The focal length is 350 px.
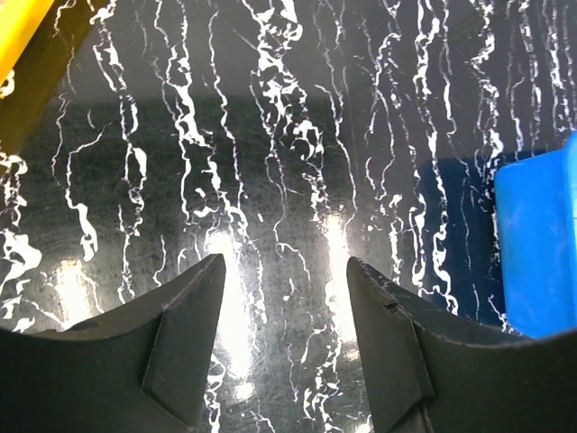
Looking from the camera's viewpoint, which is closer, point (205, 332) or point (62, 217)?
point (205, 332)

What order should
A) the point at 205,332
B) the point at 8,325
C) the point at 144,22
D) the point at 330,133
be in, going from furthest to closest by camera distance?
1. the point at 330,133
2. the point at 144,22
3. the point at 8,325
4. the point at 205,332

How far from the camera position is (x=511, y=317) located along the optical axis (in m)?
0.519

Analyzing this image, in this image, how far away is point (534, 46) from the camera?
0.559 metres

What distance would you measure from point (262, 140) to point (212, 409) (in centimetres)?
29.2

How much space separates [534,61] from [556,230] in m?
0.305

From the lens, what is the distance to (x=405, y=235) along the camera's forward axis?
0.460 meters

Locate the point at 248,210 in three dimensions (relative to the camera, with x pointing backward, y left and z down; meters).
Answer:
(-0.381, 0.045, -0.010)

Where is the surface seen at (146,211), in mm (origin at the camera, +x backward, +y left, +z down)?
(-342, 140, -8)

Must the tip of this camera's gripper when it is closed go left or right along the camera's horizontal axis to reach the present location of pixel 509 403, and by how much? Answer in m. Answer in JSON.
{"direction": "right", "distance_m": 0.031}

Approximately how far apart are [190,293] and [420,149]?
0.438 metres

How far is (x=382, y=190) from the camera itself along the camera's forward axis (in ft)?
1.465

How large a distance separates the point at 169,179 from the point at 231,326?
166mm

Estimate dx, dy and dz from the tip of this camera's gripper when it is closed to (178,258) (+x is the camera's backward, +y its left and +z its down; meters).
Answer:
(-0.204, 0.110, 0.020)

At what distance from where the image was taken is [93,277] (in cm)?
32.4

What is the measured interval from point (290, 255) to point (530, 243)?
1.084ft

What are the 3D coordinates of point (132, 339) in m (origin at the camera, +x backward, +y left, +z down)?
(-0.065, 0.029, 0.022)

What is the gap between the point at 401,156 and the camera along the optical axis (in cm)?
45.8

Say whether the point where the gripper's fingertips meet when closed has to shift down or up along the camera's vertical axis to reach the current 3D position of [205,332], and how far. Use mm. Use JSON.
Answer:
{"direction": "down", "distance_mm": 18}

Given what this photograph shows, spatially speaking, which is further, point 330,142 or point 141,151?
point 330,142

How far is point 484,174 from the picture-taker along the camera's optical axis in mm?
516

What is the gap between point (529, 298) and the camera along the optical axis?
18.96 inches

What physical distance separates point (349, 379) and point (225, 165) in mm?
295

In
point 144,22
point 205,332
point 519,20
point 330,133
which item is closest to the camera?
point 205,332

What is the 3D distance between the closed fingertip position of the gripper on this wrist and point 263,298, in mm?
249

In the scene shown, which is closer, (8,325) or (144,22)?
(8,325)

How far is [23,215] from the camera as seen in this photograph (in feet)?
0.997
